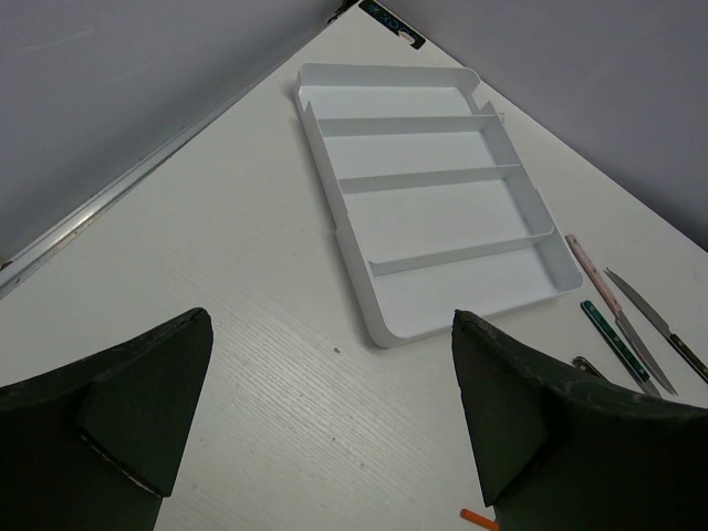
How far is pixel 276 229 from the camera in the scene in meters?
0.447

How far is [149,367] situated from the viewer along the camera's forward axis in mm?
105

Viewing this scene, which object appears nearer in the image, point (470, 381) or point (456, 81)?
point (470, 381)

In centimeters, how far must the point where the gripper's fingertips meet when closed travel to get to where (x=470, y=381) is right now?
5.0

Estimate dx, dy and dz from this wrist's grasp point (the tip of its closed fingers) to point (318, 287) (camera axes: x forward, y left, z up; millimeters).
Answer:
(288, 22, -1)

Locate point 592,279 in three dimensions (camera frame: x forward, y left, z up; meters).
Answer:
(0.563, -0.323, -0.013)

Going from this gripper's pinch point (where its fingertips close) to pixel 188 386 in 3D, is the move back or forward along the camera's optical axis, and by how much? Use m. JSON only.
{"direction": "back", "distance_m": 0.020}

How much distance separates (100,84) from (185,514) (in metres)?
0.351

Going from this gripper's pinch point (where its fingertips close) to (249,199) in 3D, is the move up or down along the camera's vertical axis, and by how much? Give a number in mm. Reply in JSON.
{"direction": "up", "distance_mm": 90}

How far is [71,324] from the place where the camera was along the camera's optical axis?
0.355 metres

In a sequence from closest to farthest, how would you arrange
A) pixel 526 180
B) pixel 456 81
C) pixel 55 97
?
1. pixel 55 97
2. pixel 526 180
3. pixel 456 81

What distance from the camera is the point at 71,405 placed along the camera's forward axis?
0.076 metres

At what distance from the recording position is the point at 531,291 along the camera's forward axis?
1.709ft

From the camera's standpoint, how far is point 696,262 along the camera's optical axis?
2.137 ft

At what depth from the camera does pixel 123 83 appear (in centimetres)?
37.8

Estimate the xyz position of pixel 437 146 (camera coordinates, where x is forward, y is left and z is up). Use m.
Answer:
(0.564, -0.120, 0.160)

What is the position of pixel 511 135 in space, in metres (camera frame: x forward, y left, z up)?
(0.630, -0.242, 0.196)

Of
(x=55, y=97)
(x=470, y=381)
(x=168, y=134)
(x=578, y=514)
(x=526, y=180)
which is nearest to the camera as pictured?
(x=578, y=514)

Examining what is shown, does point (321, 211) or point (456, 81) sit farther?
point (456, 81)

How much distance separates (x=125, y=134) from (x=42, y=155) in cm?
8.9

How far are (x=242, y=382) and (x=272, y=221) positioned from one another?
0.540ft

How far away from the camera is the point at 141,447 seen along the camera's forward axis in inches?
3.97

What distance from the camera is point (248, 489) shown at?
34.9 centimetres

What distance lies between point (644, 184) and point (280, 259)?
578 mm

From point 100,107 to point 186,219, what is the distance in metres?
0.119

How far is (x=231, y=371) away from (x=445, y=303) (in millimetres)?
235

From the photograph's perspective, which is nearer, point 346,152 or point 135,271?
point 135,271
